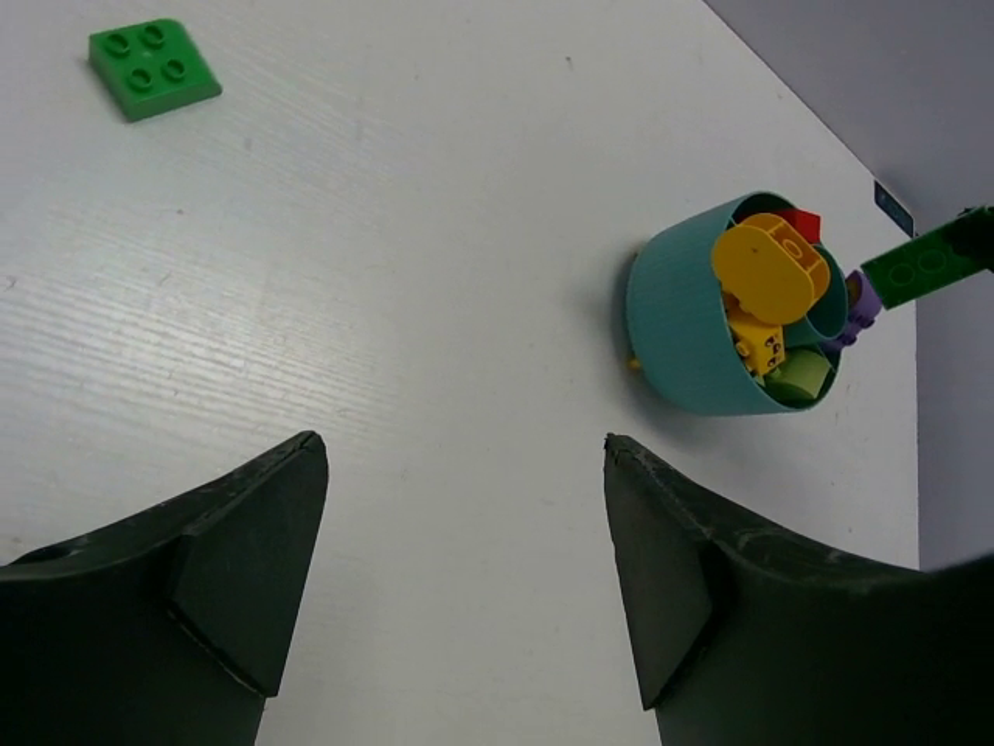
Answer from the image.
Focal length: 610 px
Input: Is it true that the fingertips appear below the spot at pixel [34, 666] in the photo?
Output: No.
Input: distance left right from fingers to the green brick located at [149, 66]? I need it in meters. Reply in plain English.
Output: I need to move sideways to line up with the green brick located at [149, 66], and the move is 0.146 m left.
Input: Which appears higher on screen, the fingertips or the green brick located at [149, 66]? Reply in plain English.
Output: The green brick located at [149, 66] is higher in the picture.
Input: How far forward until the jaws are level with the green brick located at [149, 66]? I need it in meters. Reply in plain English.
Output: Counting only the direction the gripper points, the green brick located at [149, 66] is ahead of the jaw tips by 0.196 m.
